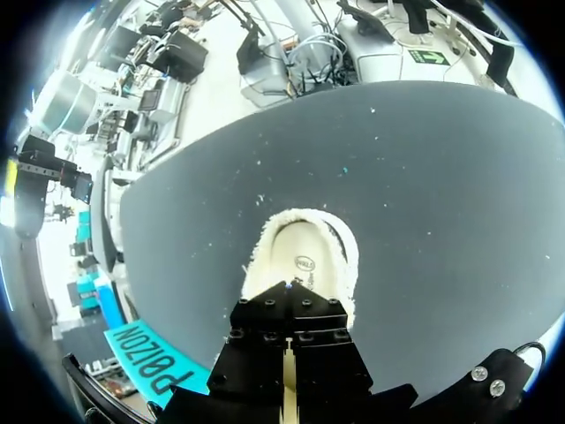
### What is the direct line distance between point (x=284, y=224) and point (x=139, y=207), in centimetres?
about 38.9cm

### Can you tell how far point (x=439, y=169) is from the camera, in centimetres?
about 11.8cm

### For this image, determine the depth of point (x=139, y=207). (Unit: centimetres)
about 32.8cm

